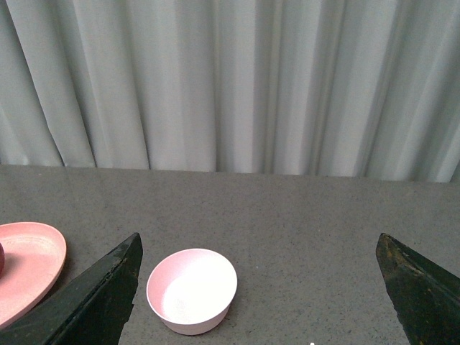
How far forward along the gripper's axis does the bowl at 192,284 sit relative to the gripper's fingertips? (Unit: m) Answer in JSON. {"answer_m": 0.220}
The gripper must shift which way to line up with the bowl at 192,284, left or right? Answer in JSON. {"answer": "left"}
